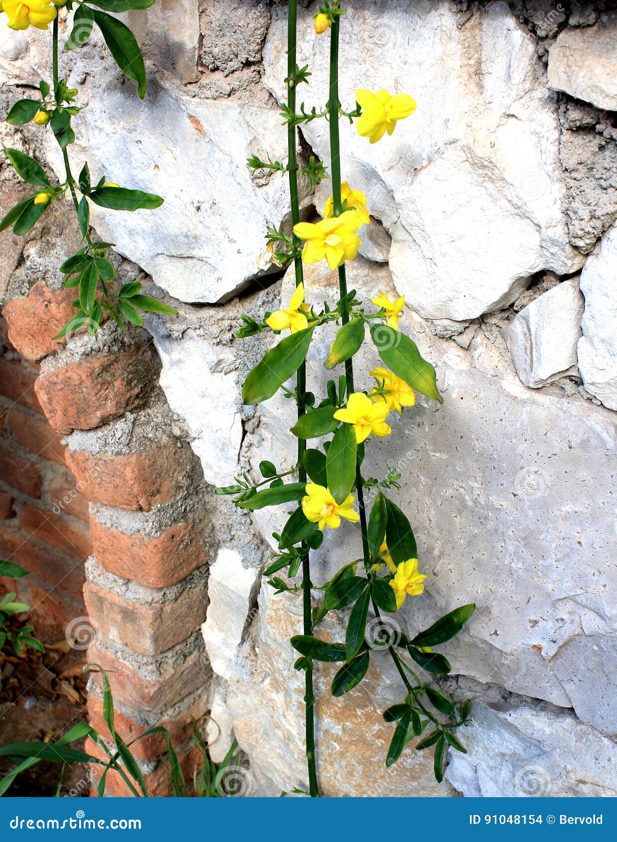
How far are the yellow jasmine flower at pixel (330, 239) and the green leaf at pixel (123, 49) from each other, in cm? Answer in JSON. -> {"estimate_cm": 22.5}
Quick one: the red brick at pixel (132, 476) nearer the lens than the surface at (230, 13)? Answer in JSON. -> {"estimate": false}
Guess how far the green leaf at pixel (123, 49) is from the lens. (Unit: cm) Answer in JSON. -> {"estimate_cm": 73.4}
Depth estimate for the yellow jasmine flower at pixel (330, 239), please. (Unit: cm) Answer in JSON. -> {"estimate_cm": 65.9}
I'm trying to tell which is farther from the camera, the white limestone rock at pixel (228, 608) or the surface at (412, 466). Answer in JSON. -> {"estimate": "white limestone rock at pixel (228, 608)"}
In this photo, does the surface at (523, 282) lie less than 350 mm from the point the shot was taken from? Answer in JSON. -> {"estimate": false}
